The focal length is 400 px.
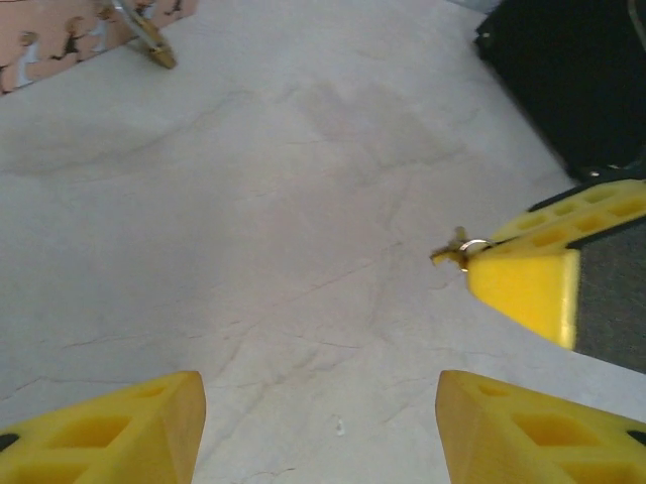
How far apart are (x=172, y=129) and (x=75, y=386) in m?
0.179

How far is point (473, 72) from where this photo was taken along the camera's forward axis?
576 millimetres

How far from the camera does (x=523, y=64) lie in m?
0.556

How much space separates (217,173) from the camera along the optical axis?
0.934 ft

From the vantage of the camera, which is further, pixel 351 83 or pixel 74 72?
pixel 351 83

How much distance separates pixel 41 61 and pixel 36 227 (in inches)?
4.34

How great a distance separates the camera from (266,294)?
0.260 metres

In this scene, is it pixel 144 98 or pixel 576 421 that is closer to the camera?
pixel 576 421

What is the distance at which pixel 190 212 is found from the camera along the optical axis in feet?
0.857

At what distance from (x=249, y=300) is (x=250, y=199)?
7.8cm

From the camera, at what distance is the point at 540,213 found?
0.150 meters

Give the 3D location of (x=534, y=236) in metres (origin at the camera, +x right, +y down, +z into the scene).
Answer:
(0.075, -0.002, 0.135)

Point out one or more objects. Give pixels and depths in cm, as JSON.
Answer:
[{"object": "padlock", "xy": [154, 47], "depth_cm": 28.3}]

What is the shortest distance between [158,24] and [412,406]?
0.352 m

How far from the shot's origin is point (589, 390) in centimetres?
36.9

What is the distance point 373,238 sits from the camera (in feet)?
1.077

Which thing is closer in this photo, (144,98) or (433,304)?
(144,98)

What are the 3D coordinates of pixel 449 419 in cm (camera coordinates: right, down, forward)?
(2.9, 3.9, 8.7)
